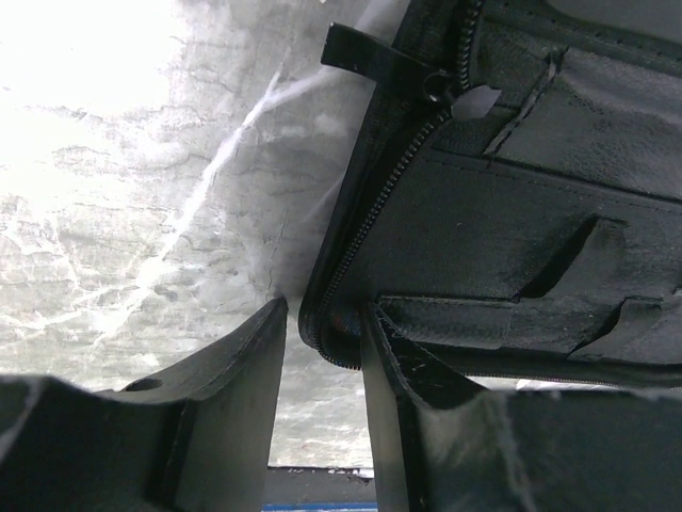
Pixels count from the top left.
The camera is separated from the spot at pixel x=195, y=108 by 10 cm.
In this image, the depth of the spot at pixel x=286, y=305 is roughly 15 cm.
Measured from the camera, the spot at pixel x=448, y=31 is 9 cm away.
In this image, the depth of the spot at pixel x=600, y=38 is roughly 10 cm.
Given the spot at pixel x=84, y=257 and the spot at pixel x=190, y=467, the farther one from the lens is the spot at pixel x=84, y=257.
